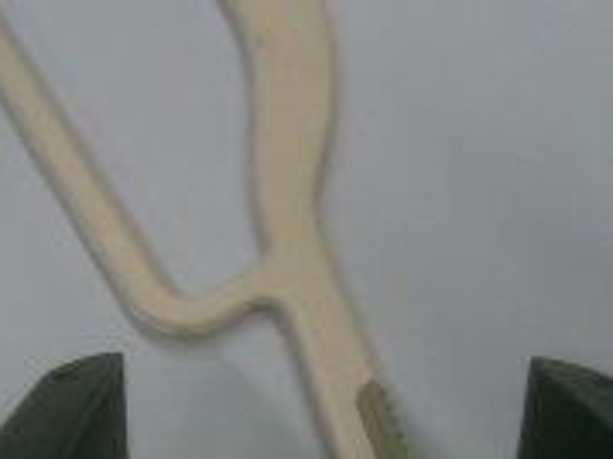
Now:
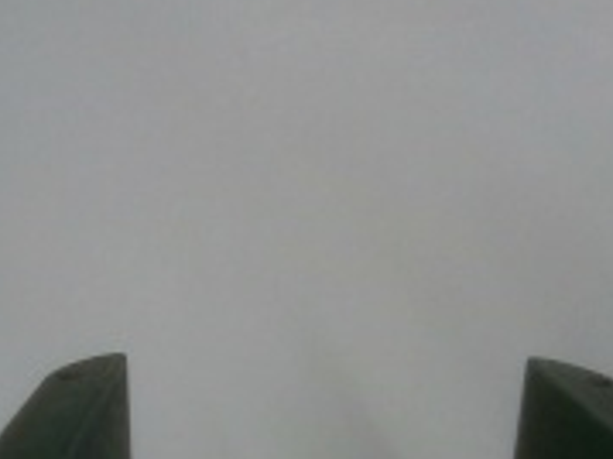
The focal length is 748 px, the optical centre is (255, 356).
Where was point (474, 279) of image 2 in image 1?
[137, 209]
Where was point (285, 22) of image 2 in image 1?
out of view
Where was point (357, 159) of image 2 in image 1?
out of view
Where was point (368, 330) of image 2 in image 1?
out of view
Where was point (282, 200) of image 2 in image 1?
out of view
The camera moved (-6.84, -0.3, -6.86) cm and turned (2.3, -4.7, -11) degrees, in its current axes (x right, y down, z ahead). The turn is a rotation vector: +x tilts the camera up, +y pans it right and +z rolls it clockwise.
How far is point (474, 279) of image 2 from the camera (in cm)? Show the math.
In image 1: (137, 209)
Lens distortion: small
Without the rotation = (137, 209) rotated by (-2.3, 4.7, 11) degrees = (226, 227)
Disparity in x = 226 - 474 = -248 px
Pixels from centre = 226 - 255 = -29 px
Depth = (focal length * move right - pixels from centre * move ahead) / disparity = (748 * (-6.84) - (-29) * (-6.86)) / (-248) = (-5116.32 - 198.94) / (-248) = -5315.26 / (-248) = 21.4 cm
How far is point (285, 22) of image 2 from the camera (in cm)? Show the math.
In image 1: out of view, so can't triangulate
Depth by eye: about 25.7 cm
